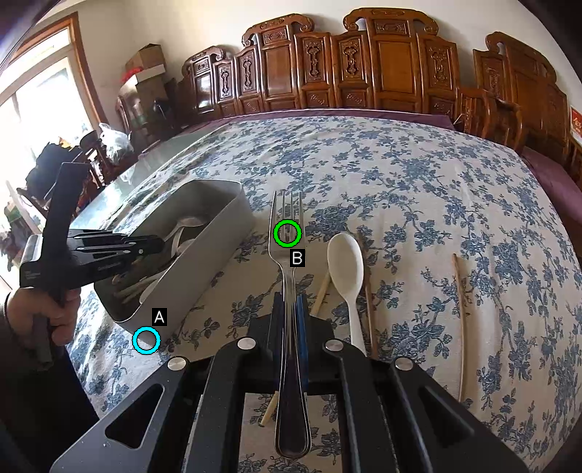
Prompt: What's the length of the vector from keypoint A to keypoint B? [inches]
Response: Approximately 6.7 inches

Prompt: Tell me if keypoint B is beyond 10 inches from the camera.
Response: Nope

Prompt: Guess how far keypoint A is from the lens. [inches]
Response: Approximately 6.7 inches

